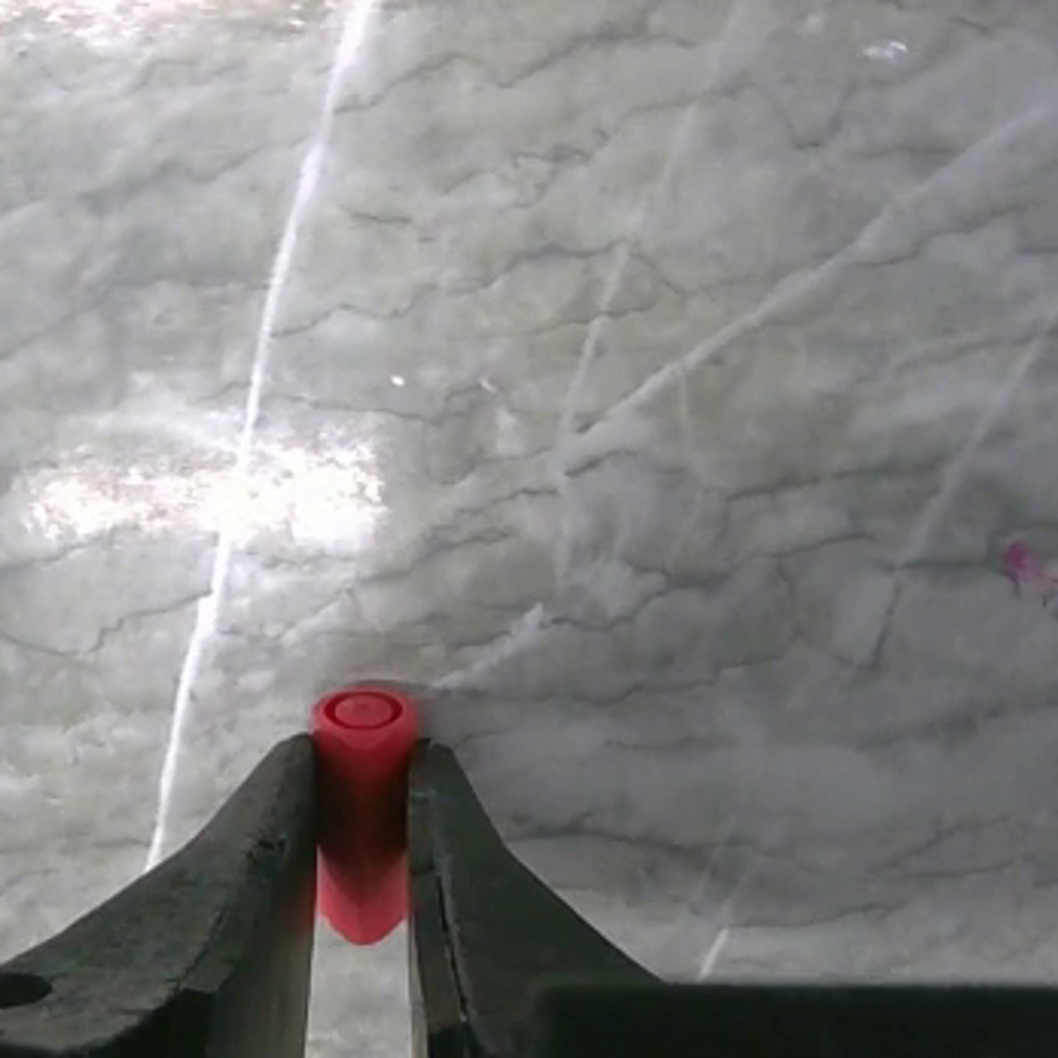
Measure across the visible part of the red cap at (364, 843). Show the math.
Real size ≈ 3.3 cm
Edge pixels: (364, 687), (364, 943)
Apparent size = 943 - 687 = 256 px
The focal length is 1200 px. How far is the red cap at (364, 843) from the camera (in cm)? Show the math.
Depth = focal length * real size / apparent size = 1200 * 3.3 / 256 = 15.5 cm
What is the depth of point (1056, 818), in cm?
14.1
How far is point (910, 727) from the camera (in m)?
0.14
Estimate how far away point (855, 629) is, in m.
0.14
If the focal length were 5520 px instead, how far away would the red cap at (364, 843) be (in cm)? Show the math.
Depth = focal length * real size / apparent size = 5520 * 3.3 / 256 = 71.2 cm
